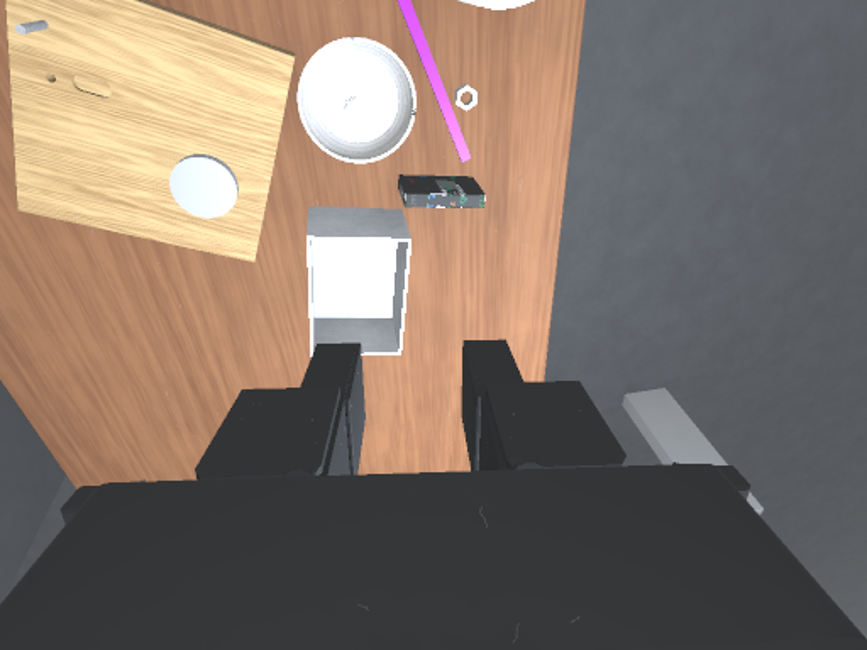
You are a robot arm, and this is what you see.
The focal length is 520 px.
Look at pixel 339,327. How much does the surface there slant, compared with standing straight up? roughly 0 degrees
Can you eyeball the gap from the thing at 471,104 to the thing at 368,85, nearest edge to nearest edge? roughly 3 cm
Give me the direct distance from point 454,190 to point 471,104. roughly 7 cm
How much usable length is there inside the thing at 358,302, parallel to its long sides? roughly 11 cm
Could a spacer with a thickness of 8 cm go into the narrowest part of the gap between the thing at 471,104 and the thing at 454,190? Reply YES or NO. NO
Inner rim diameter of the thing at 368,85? roughly 8 cm
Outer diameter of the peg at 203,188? roughly 5 cm
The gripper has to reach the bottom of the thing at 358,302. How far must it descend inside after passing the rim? roughly 6 cm
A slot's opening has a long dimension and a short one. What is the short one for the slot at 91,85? roughly 1 cm
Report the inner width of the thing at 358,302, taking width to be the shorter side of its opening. roughly 8 cm
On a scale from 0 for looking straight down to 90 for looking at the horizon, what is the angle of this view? roughly 36 degrees
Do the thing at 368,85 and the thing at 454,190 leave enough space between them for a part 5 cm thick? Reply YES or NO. NO
